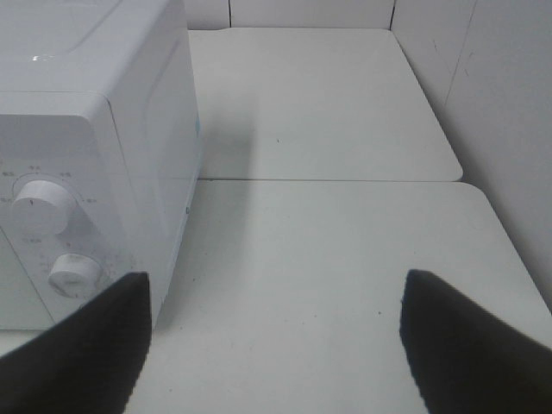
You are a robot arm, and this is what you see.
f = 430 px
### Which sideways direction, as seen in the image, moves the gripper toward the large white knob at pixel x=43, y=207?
left

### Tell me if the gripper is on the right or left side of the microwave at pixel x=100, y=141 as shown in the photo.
right

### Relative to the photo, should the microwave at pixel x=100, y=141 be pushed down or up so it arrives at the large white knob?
down

